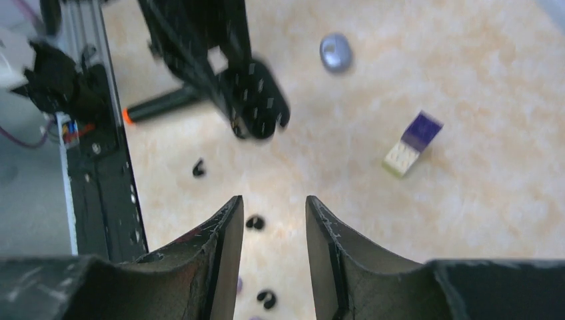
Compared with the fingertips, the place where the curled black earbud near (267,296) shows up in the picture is lower.
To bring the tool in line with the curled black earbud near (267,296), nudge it left.
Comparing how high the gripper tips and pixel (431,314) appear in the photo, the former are higher.
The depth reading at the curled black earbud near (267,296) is 15.8 inches.
